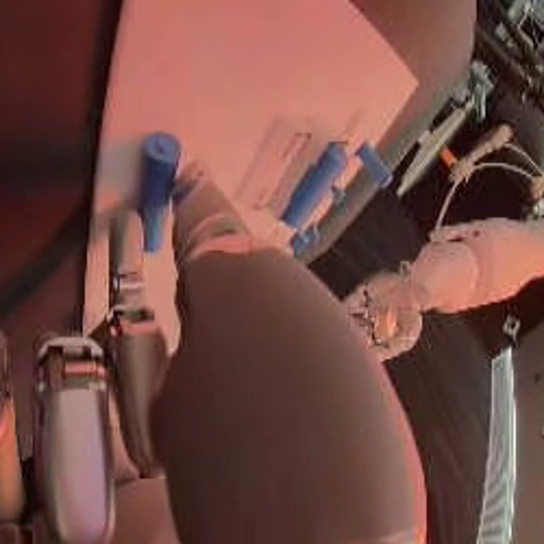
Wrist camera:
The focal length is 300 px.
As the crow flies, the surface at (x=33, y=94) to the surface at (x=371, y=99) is 270 millimeters.
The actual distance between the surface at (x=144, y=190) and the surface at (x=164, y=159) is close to 20 millimeters.
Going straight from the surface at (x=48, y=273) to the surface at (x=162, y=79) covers 83 millimeters.
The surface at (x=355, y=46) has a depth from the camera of 175 millimeters.
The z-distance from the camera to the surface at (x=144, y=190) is 116 millimeters.
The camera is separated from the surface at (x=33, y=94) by 57 millimeters.
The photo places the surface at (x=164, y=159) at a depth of 103 millimeters.
